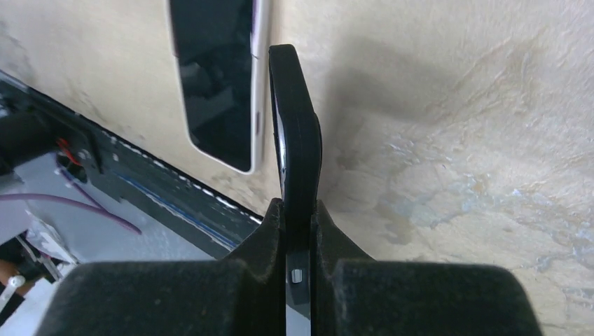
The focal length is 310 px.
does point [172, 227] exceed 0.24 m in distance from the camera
yes
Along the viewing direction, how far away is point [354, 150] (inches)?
Looks like 8.0 in.
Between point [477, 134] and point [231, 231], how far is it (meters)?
0.259 m
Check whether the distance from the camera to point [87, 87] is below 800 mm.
yes
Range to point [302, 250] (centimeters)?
The camera is 8.5 cm from point [302, 250].
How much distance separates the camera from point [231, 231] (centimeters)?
Roughly 33.5 cm.
